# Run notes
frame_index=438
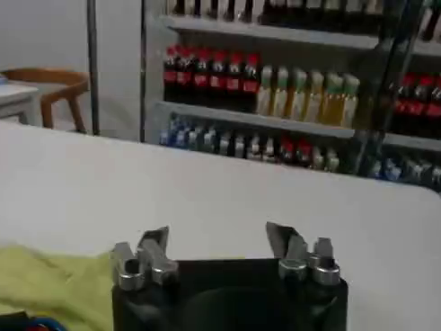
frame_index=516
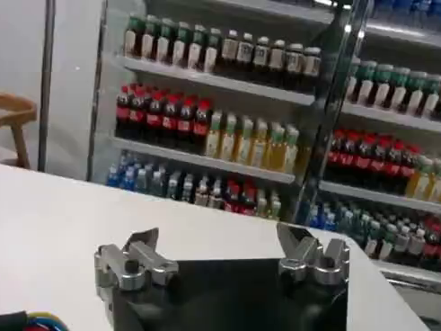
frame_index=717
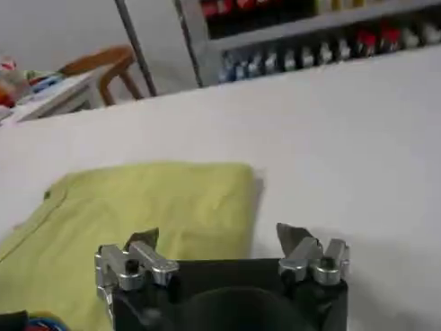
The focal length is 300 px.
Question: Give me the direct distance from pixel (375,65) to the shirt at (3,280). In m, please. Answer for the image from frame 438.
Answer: About 1.31m

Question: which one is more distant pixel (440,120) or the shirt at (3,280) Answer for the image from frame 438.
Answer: Pixel (440,120)

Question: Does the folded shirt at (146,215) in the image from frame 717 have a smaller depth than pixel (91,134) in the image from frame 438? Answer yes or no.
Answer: Yes

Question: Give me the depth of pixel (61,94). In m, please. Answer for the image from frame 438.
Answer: About 1.40m

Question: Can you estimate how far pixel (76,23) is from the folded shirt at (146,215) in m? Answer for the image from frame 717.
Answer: About 2.14m

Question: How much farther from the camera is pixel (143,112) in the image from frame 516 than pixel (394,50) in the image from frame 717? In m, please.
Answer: 0.24m

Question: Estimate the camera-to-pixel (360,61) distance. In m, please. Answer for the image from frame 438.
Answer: About 1.41m

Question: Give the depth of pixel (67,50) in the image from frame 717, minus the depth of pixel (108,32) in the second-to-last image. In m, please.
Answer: 0.92m

